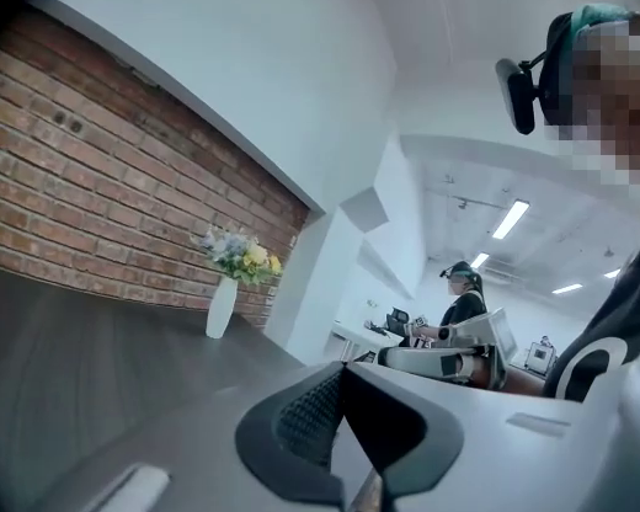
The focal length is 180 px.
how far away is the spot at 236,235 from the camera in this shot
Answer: 21.1 inches
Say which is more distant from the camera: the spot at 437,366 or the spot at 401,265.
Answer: The spot at 401,265
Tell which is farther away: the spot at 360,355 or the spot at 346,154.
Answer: The spot at 360,355
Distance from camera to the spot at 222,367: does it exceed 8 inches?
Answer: Yes
